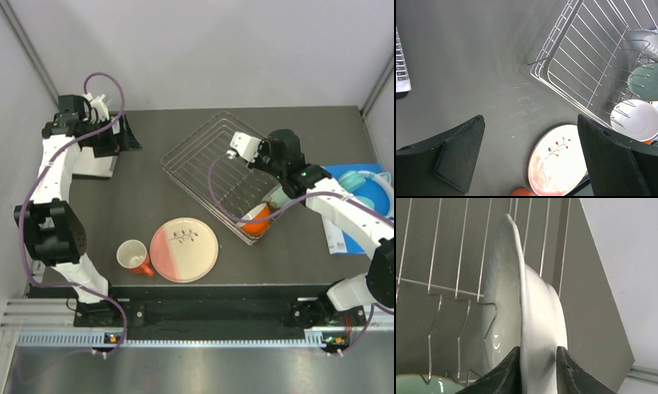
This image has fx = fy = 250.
Operator: Give me the fingertip distance to the white bowl at (540, 323). In inches, please.
Robot: About 0.8 inches.
